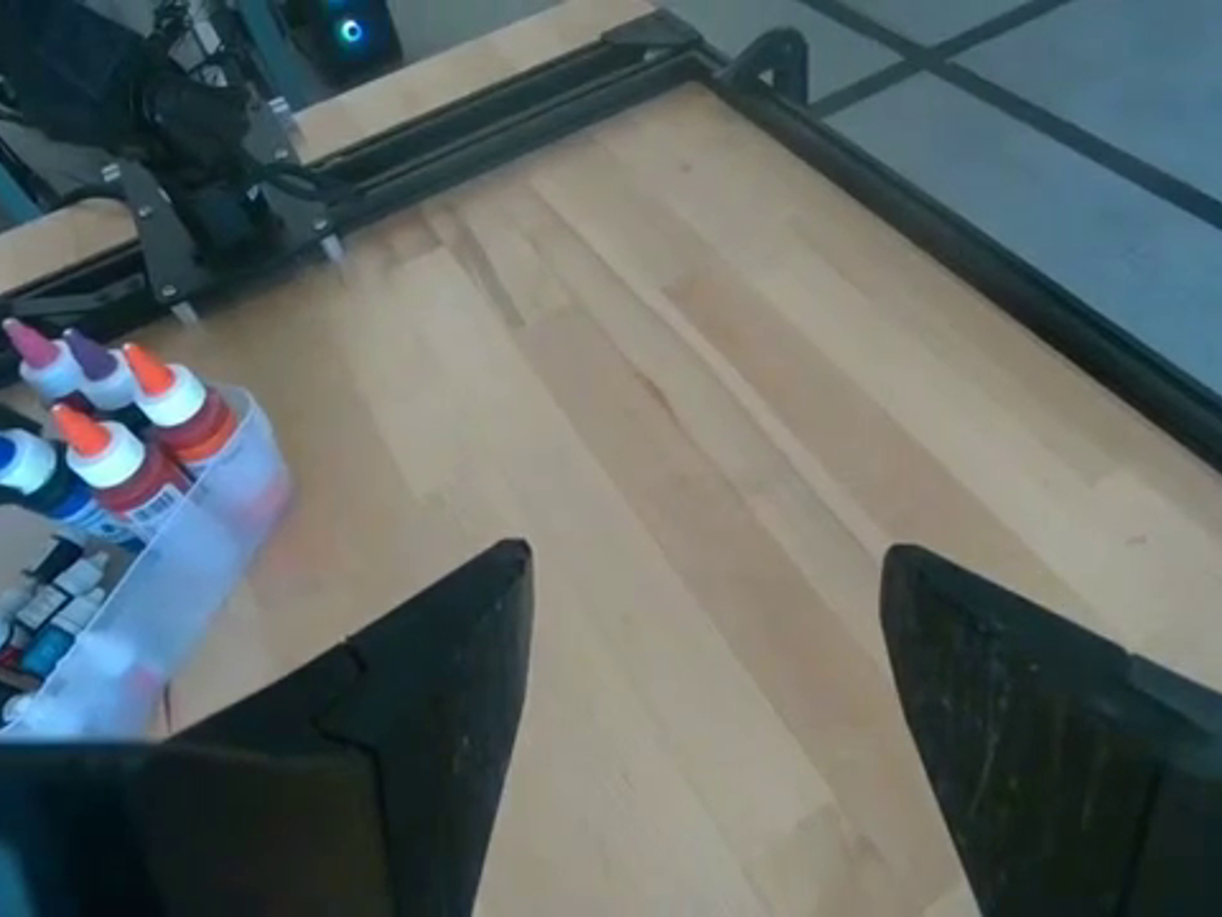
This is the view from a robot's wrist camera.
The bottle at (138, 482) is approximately 1 inch in width.
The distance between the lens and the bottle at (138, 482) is 15 inches.
